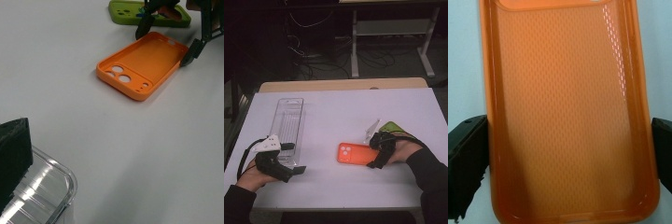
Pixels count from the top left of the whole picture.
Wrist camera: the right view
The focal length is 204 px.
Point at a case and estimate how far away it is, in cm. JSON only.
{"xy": [568, 116], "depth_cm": 9.7}
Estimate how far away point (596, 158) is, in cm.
9.5
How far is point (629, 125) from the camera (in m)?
0.097
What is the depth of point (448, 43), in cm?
12.0
